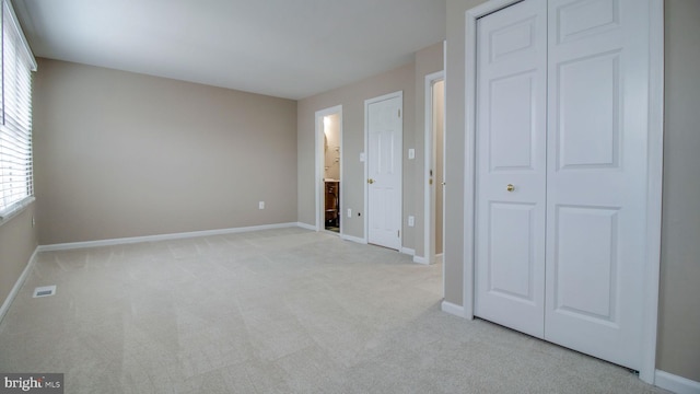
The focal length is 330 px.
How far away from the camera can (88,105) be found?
14.2ft

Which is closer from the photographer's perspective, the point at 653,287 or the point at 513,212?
the point at 653,287

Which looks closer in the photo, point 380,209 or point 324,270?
point 324,270

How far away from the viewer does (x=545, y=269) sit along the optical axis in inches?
75.3

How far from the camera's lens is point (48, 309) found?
2.38 meters

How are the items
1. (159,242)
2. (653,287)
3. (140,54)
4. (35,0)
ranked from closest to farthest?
(653,287), (35,0), (140,54), (159,242)

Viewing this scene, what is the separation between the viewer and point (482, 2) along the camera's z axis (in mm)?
2109

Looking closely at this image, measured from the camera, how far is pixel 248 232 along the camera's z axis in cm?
560

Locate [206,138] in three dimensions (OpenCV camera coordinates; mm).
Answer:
(-2276, -926, 5254)

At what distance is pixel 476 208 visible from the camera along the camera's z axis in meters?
2.21

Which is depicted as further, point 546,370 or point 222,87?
point 222,87

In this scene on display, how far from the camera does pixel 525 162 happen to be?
1.97 metres

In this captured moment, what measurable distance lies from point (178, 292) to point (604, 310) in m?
2.90

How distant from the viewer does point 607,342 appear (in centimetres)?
169

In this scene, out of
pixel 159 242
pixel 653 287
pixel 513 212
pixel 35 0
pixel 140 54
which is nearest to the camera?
pixel 653 287

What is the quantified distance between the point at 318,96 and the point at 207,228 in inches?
113

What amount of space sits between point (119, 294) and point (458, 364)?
260cm

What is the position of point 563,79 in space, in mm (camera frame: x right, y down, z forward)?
(1171, -644, 1818)

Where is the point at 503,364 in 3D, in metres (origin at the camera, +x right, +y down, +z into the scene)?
(0.78, 0.86, 1.69)

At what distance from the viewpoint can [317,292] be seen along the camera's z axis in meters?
2.74

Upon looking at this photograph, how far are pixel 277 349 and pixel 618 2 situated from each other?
2.50m

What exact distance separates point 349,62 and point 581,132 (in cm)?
298

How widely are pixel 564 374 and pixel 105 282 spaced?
3508mm
